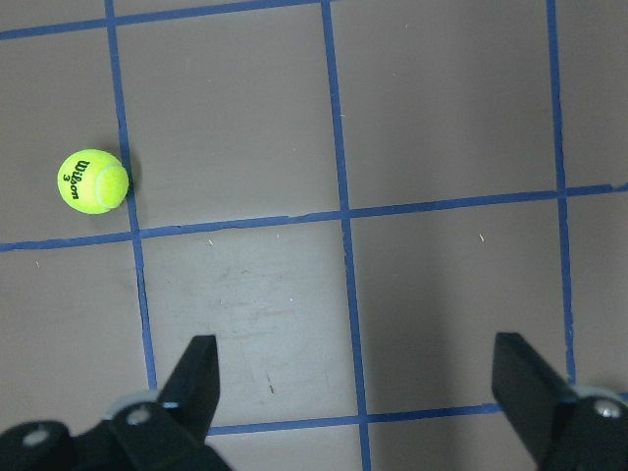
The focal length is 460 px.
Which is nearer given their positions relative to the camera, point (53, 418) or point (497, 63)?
point (497, 63)

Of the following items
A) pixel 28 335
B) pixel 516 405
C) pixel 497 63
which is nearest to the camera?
pixel 516 405

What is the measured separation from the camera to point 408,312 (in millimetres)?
518

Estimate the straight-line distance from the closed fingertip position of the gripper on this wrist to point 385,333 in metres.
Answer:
0.374

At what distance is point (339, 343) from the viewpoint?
52.2cm

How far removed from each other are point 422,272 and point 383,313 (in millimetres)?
64

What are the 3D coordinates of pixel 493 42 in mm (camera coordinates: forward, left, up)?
(496, -185, 207)

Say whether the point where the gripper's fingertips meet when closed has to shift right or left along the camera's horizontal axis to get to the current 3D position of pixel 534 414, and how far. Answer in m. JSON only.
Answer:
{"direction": "right", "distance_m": 0.042}

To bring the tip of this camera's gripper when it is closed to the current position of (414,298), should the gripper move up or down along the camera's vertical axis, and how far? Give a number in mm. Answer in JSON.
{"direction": "down", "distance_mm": 35}

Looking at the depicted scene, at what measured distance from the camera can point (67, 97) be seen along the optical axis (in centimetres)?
51.0

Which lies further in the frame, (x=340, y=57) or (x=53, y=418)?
(x=53, y=418)

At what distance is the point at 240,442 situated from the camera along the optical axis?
0.533 metres

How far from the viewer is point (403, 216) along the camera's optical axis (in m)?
0.511

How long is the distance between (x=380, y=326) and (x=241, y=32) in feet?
1.180

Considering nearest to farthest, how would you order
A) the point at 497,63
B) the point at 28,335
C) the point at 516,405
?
the point at 516,405, the point at 497,63, the point at 28,335

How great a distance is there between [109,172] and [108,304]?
15.7 centimetres

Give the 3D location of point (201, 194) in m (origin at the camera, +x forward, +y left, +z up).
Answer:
(0.514, 0.135, 0.044)

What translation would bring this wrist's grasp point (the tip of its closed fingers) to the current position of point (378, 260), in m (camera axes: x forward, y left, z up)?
(0.356, -0.052, 0.009)

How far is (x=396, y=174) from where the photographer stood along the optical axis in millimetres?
508

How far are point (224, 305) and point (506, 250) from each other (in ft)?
1.061

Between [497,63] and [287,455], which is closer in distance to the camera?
[497,63]

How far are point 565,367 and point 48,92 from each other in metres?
0.658

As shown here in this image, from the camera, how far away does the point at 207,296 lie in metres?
0.522

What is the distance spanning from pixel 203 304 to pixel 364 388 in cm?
20.7

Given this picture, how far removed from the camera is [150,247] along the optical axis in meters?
0.520

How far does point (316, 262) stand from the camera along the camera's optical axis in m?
0.517

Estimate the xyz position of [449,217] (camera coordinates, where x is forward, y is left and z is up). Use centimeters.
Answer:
(51.0, -14.2, 1.8)
